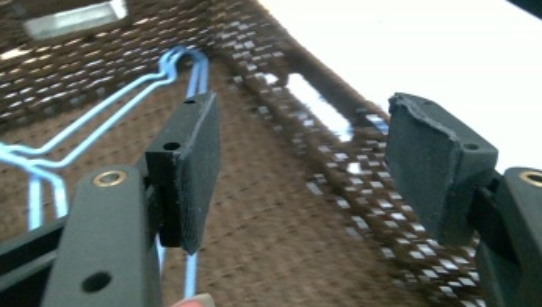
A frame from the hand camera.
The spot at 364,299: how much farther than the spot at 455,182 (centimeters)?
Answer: The spot at 364,299 is farther by 17.1 cm.
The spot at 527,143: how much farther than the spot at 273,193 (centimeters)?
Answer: The spot at 527,143 is farther by 7.2 cm.
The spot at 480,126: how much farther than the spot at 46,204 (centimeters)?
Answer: The spot at 480,126 is farther by 10.7 cm.
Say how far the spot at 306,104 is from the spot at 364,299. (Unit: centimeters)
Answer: I get 16.2 cm.
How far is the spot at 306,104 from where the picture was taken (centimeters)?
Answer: Looks like 29.3 cm.
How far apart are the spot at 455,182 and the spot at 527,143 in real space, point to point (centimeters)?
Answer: Somewhere around 38.3 cm.
